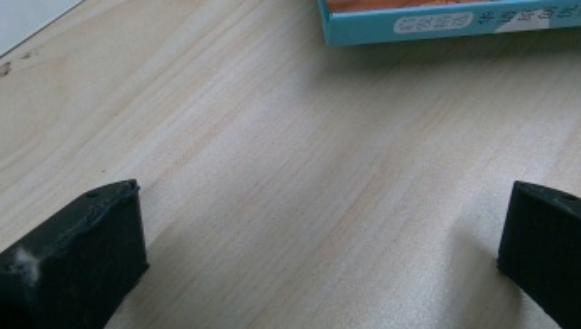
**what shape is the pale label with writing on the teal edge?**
it's a long shape with rounded ends, like a pill.

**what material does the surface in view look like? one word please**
wood

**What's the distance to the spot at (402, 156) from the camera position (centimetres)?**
The spot at (402, 156) sits about 11.0 cm away.

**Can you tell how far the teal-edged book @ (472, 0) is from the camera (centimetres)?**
Around 9.0 cm.

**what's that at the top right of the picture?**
it's a teal-edged item, maybe a box or a book, with some white printing along its side.

